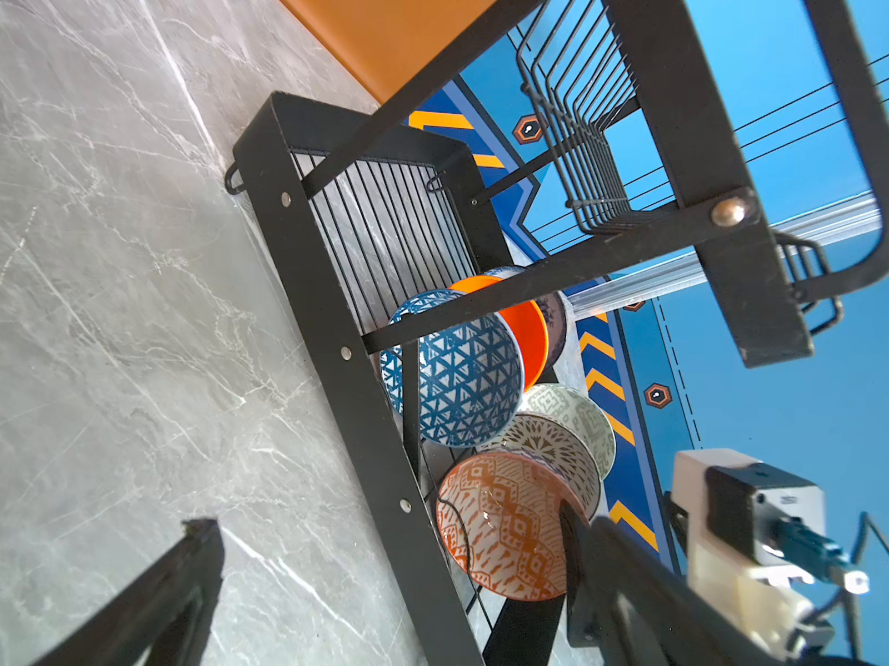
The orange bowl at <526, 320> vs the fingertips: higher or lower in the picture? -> higher
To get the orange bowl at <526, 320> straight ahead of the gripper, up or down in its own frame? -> down
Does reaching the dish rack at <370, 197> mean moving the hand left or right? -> left
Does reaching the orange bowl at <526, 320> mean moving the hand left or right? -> right
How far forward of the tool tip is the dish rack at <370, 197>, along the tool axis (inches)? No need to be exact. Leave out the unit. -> 13
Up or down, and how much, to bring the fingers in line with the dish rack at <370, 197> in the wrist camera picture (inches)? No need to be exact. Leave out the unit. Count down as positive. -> -1
